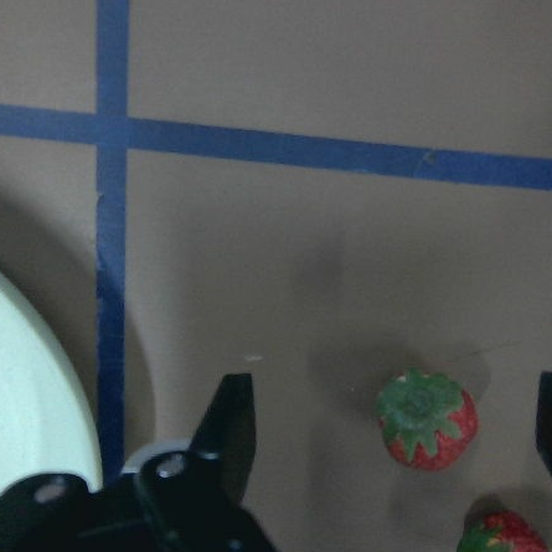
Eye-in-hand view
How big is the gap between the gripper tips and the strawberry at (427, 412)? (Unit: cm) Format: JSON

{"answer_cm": 2.2}

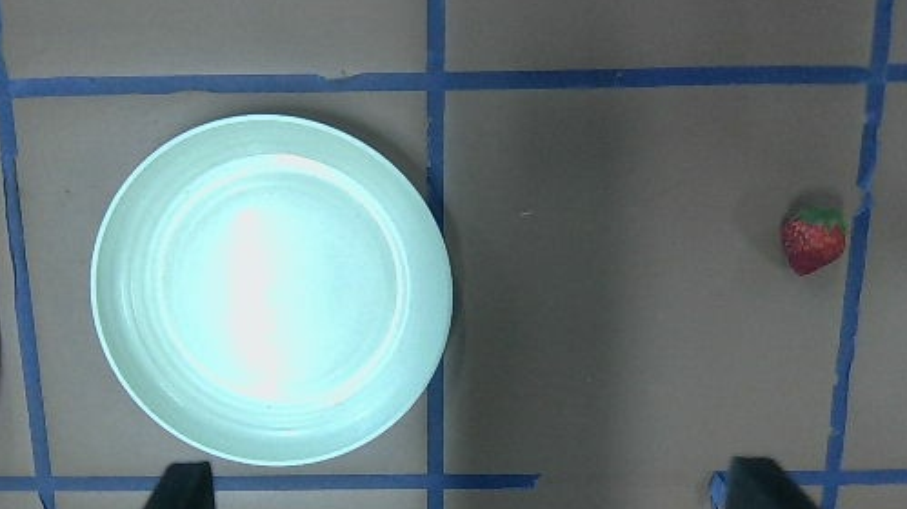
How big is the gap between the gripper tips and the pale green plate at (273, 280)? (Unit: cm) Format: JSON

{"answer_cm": 33.1}

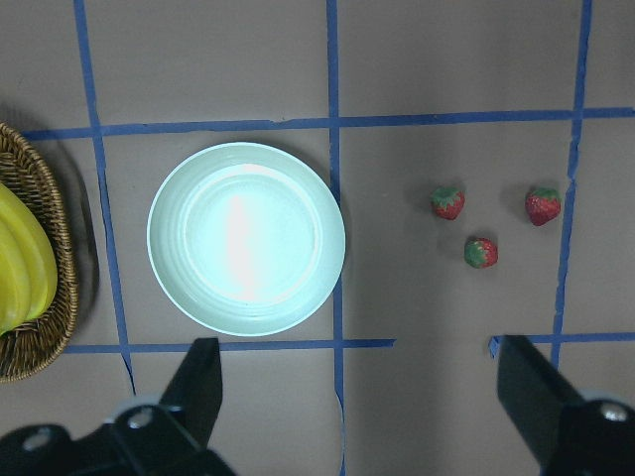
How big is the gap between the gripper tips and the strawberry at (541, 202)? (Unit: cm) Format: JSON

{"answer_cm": 35.3}

